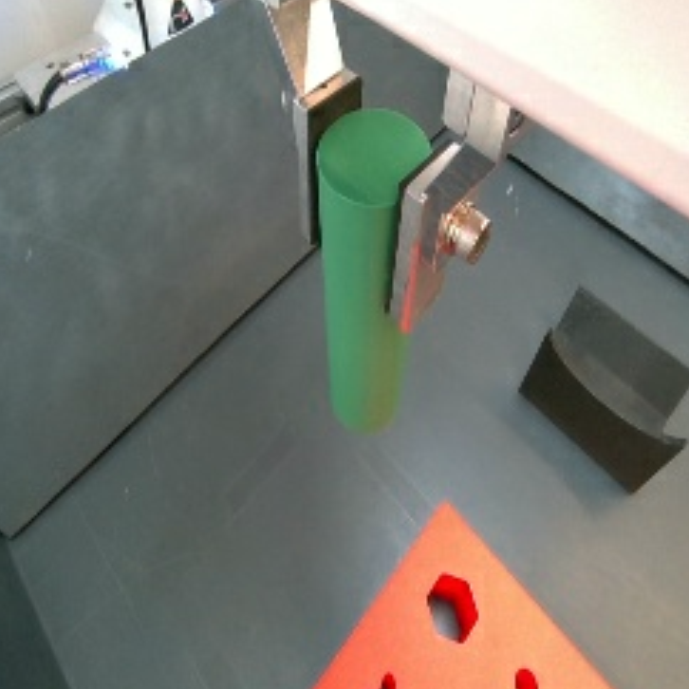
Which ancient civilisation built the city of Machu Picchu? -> The Inca civilisation built Machu Picchu.
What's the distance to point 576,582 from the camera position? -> Estimated at 14.4 inches.
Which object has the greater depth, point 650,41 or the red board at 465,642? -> The red board at 465,642, by depth.
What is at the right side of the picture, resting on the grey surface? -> A dark block with a curved cutout
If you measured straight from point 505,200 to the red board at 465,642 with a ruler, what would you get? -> Somewhere around 16.2 inches.
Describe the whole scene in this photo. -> A metal two-fingered gripper holds a green cylinder above a dark grey surface with upright grey panels around it. An orange-red board with holes is at the bottom, and a dark block with a curved cutout sits to the right. Some equipment with a bluish light is visible in the top left corner.
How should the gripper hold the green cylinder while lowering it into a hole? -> Firmly, upright and aligned with the hole
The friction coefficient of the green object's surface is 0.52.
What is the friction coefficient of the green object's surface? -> 0.52
